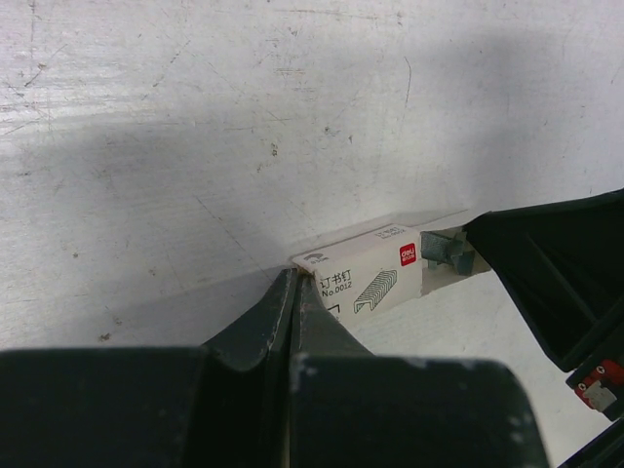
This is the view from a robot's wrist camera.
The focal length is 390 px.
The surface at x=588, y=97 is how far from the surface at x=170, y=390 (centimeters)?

around 28 cm

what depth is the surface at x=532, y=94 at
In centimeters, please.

around 20 cm

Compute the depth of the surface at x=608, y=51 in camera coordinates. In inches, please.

around 9 in

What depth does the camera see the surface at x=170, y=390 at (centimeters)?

around 3 cm

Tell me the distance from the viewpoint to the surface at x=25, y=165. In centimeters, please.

around 11 cm

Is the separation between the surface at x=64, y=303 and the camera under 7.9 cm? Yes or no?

no

